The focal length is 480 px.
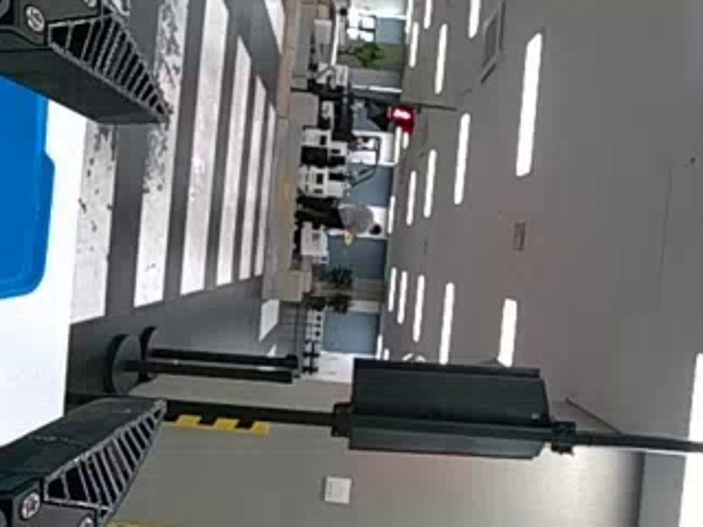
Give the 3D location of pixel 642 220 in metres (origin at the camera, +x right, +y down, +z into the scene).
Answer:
(1.546, -0.228, 2.543)

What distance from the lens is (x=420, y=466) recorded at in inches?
90.83

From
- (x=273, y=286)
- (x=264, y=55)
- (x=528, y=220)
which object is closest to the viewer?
(x=528, y=220)

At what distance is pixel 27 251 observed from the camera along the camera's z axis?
1.268 feet

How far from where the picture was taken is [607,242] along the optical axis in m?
2.855

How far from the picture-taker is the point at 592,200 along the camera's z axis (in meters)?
3.060

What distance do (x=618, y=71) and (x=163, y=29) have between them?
263.9 cm

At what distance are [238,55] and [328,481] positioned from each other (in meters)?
3.447

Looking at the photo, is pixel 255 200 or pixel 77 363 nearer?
pixel 77 363

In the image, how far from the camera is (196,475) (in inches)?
90.15

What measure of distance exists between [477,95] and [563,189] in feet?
9.733

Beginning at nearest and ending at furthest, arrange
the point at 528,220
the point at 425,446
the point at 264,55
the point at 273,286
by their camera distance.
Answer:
the point at 425,446, the point at 528,220, the point at 264,55, the point at 273,286

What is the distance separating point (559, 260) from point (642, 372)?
3.804ft

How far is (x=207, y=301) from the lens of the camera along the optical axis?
3.767 metres

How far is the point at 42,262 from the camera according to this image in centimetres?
39.8

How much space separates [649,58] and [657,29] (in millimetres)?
141

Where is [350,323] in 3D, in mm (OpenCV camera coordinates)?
(-34, 1402, 11044)

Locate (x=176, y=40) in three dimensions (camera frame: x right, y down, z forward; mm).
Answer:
(-1001, -1279, 2681)

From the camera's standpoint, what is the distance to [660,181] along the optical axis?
2.422 meters

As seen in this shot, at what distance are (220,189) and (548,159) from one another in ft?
8.595

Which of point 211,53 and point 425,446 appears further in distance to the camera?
point 211,53

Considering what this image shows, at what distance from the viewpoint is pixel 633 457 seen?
2326mm

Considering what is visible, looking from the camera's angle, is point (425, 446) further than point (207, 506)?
No
